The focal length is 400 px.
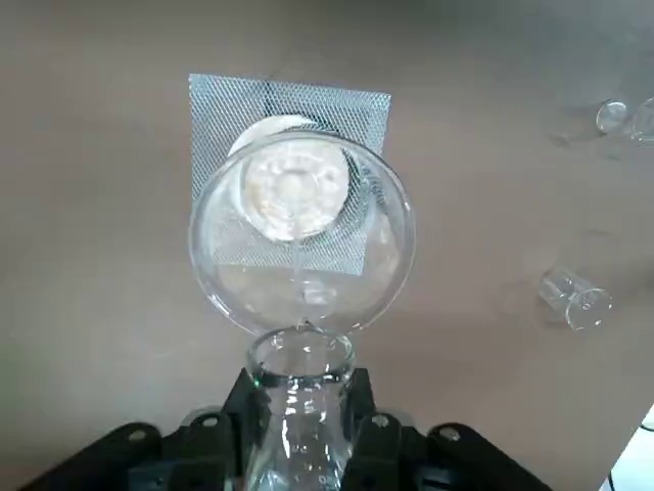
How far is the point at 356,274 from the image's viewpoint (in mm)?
294

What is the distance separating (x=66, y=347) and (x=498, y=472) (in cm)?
49.4

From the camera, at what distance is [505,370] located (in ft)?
1.675

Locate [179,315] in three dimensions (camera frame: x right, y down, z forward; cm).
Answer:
(-16.7, 7.7, 44.2)

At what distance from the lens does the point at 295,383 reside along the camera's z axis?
0.131m

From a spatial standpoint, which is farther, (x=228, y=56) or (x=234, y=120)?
(x=228, y=56)

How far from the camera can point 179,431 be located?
11.0cm

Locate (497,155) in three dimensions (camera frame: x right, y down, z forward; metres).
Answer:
(0.173, -0.094, 0.405)

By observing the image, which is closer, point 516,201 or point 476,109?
point 476,109

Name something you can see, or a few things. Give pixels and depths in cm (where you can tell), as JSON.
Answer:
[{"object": "conical flask", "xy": [301, 255], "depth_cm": 28.5}, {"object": "wire mesh", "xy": [347, 114]}]

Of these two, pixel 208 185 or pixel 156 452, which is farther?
pixel 208 185

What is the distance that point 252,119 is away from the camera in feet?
0.814

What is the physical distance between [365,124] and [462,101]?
0.579 ft

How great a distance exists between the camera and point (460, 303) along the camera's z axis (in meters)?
0.466

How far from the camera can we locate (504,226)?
1.427ft

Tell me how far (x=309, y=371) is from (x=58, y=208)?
37.0 cm

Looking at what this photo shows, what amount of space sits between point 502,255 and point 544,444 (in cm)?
32.2

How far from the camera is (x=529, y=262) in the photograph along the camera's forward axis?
0.454 m
